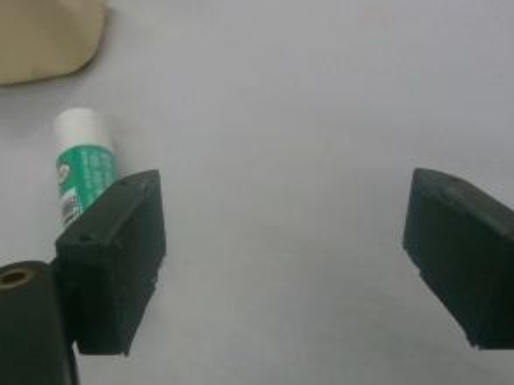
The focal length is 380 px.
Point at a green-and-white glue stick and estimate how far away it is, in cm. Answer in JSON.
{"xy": [83, 167], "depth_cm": 15.7}
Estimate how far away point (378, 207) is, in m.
0.155
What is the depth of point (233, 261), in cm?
15.2
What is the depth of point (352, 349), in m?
0.129
